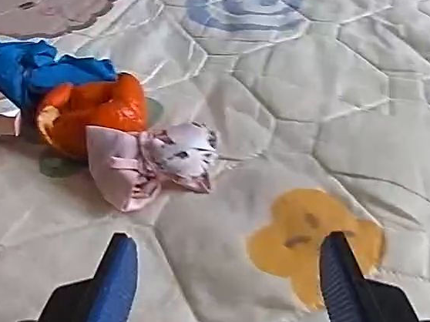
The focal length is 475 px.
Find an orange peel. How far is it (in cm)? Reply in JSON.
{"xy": [92, 112], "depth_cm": 25.6}
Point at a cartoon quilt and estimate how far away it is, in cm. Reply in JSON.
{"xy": [308, 54], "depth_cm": 34.3}
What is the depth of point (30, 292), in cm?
19.3
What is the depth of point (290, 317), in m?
0.180
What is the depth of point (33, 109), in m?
0.291
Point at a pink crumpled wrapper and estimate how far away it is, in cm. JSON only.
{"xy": [154, 162], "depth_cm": 23.2}
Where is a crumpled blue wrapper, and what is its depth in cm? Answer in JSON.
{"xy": [31, 73], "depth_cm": 28.7}
